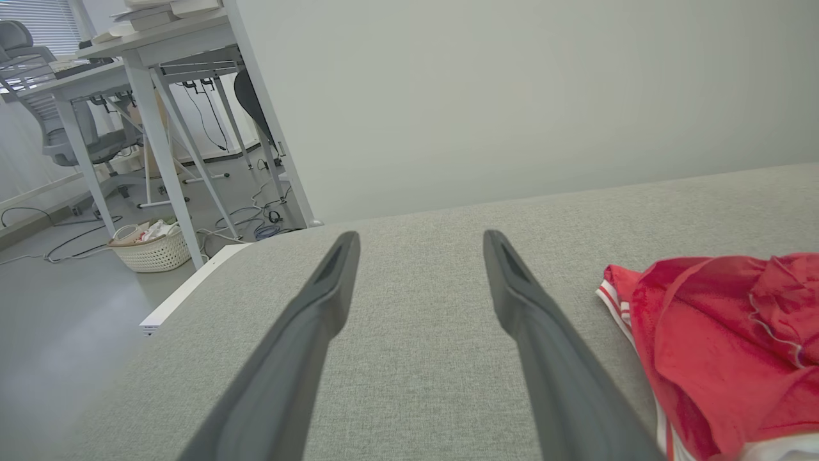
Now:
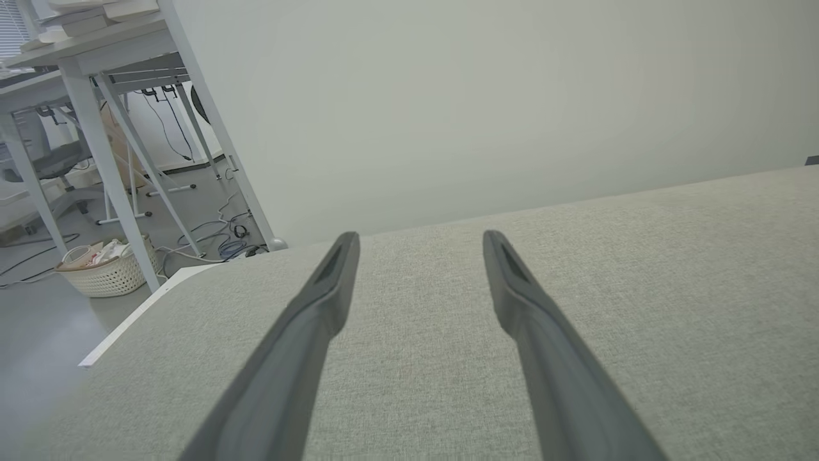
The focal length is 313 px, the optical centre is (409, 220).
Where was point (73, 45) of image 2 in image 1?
[138, 39]
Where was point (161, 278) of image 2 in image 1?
[203, 256]
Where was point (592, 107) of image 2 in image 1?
[619, 101]
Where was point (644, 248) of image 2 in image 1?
[659, 224]
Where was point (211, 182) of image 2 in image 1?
[243, 171]
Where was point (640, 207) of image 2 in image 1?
[659, 191]
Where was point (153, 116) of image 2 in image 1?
[193, 108]
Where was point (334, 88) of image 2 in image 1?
[376, 80]
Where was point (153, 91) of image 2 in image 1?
[193, 83]
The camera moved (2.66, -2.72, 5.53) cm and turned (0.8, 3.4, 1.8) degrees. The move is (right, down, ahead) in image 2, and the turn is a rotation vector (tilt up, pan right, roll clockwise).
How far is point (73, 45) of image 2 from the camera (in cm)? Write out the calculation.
In image 1: (138, 39)
Lens distortion: too large to triangulate
Depth by eye ≈ 66.3 cm
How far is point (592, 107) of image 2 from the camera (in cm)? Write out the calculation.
In image 1: (619, 101)
Lens distortion: small
Corrected for the turn = (619, 101) rotated by (-0.8, -3.4, -1.8) degrees = (589, 104)
Parallax in x = 589 − 592 = -3 px, too small to triangulate
Depth by eye ≈ 55.9 cm
